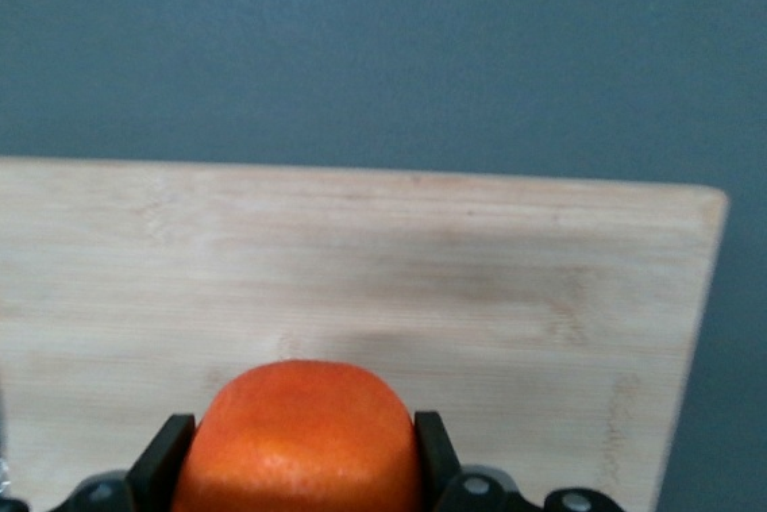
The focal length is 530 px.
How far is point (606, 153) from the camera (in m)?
0.223
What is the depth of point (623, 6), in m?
0.208
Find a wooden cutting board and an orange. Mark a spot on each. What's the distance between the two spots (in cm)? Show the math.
Wooden cutting board: at (528, 308), depth ≈ 22.9 cm
Orange: at (300, 484), depth ≈ 12.3 cm
Difference in the image plane ≈ 9.7 cm
Depth difference = 22.9 - 12.3 = 10.6 cm
Total distance = √(difference in the image plane² + depth difference²) = √(9.7² + 10.6²) = 14.4 cm
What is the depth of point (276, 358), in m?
0.241
